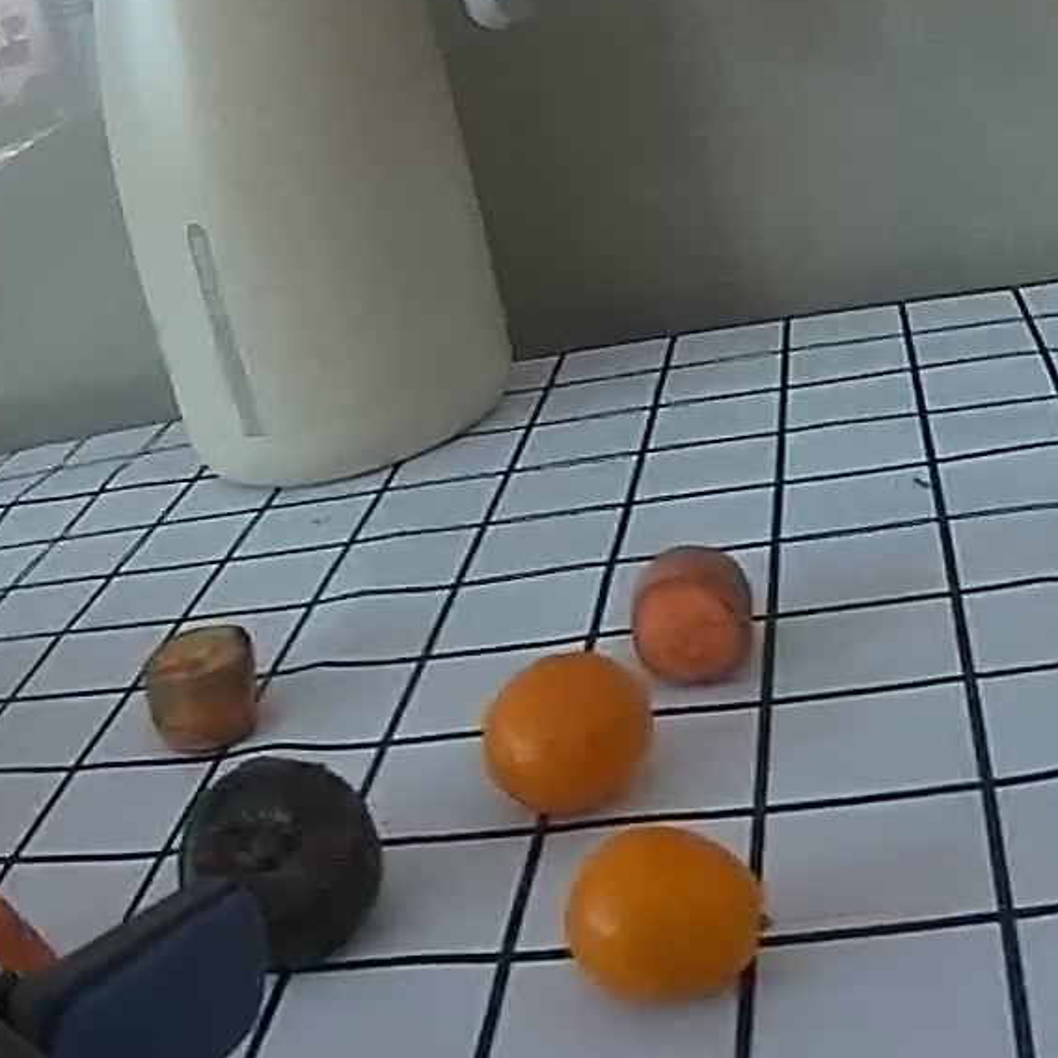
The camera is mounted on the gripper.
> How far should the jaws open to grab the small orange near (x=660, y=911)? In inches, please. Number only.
1.3
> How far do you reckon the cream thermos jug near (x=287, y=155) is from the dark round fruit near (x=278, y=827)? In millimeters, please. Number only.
270
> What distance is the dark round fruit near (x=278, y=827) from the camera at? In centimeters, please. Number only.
26.0
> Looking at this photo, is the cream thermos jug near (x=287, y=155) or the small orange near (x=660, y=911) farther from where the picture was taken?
cream thermos jug
